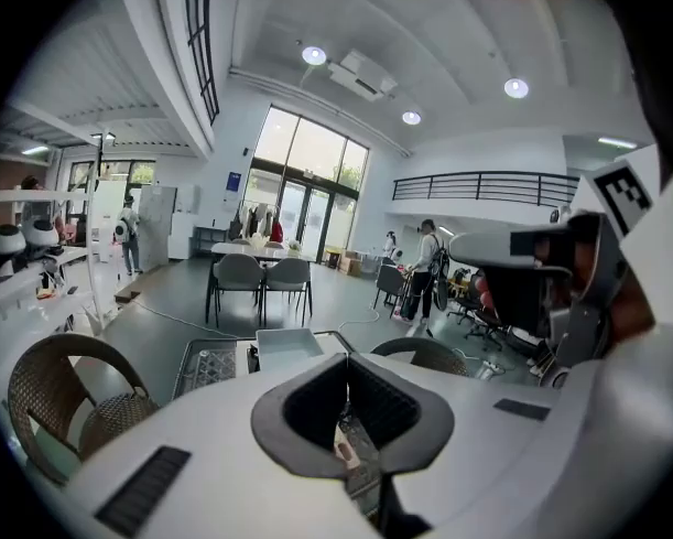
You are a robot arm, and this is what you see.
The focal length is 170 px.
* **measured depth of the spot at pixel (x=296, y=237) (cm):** 507.3
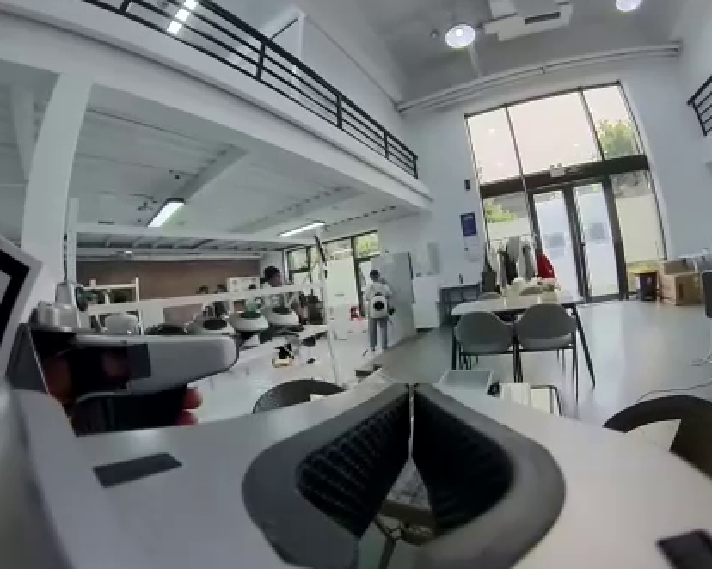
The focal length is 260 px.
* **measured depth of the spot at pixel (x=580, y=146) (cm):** 348.1
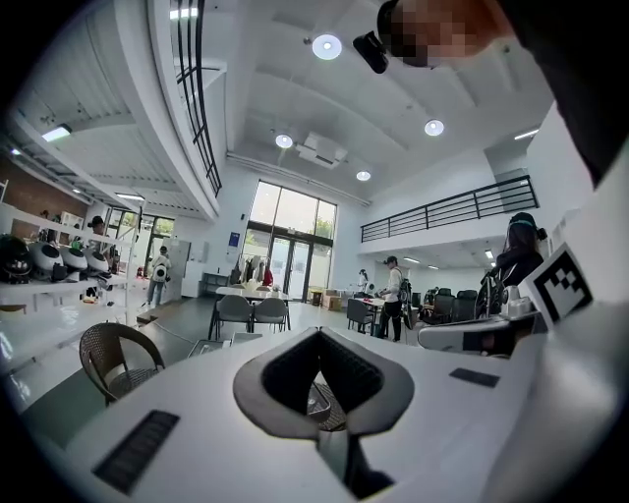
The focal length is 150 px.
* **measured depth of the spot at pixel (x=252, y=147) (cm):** 490.2
